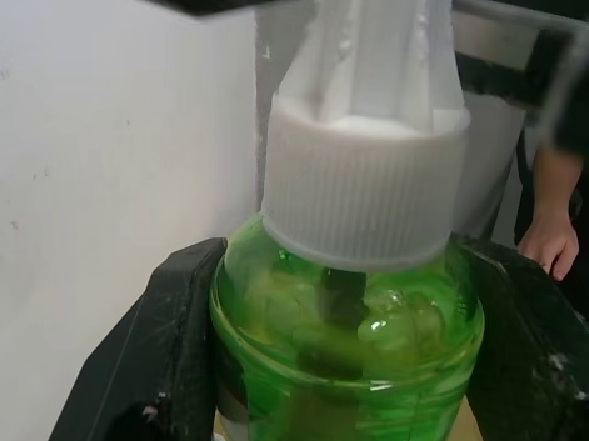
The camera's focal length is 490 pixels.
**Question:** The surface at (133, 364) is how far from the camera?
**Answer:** Roughly 0.061 m from the viewpoint.

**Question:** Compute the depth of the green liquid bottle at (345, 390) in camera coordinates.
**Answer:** About 0.065 m from the camera.

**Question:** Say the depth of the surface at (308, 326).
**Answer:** About 0.066 m from the camera.

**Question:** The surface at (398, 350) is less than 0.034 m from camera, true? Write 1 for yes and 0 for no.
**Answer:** 0

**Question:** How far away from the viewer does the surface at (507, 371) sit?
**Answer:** The depth is 0.069 m.

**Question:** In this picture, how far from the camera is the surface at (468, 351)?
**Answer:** About 0.070 m.

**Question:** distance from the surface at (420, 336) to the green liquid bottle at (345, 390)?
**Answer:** Close to 0.012 m.

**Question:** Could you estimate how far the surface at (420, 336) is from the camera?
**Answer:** About 0.067 m from the camera.

